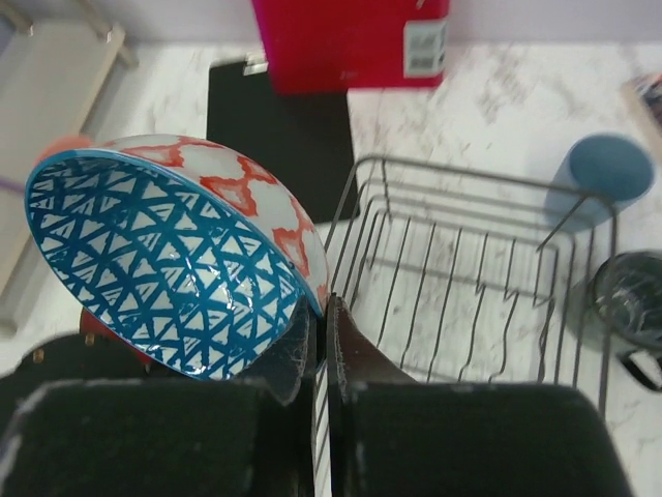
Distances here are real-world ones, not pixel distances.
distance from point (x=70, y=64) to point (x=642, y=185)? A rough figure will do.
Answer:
77 cm
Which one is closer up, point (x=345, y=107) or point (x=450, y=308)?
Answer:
point (x=450, y=308)
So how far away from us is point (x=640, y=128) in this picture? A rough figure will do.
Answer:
49 cm
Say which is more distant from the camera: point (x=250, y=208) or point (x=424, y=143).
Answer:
point (x=424, y=143)
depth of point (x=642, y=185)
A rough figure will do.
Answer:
38 cm
